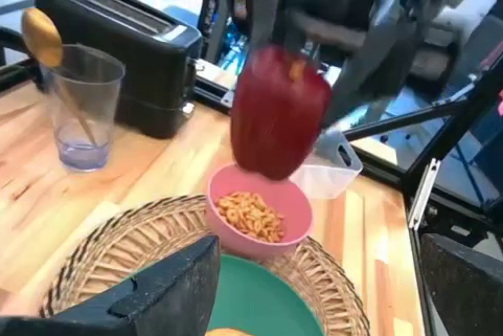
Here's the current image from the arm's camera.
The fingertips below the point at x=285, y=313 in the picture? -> no
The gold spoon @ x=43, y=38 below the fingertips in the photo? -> no
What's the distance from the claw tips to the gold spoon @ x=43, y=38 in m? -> 0.375 meters
